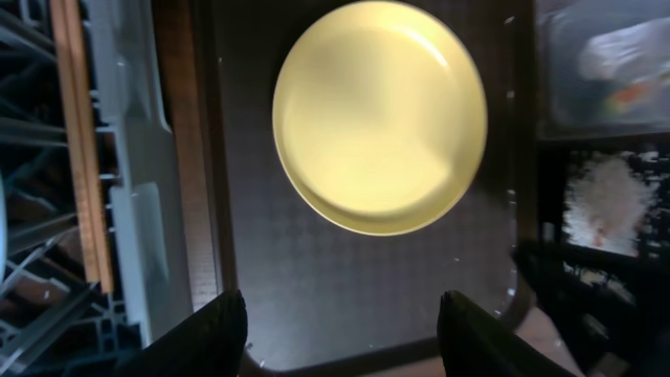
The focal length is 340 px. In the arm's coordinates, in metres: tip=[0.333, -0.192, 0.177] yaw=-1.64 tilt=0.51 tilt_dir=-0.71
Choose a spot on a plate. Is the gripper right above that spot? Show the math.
Plate: pixel (380, 103)
Where the gripper would land: (262, 218)
Gap right in the picture ≈ 0.097 m
Gap up in the picture ≈ 0.095 m
Picture right, in the arm's axes = (cos(yaw), sin(yaw)) = (cos(-1.64), sin(-1.64)) = (-0.069, -0.998)
Picture up, in the arm's axes = (-sin(yaw), cos(yaw)) = (0.998, -0.069)
Move = gap right × picture right + gap up × picture up = 0.097 × (-0.069, -0.998) + 0.095 × (0.998, -0.069) = (0.088, -0.103) m
Target = tip + move = (0.333, -0.192) + (0.088, -0.103) = (0.421, -0.295) m
Distance to move = √(0.088² + (-0.103)²) = 0.135 m
Lined up (within 0.02 m)? 0.135 ≥ 0.02, so no
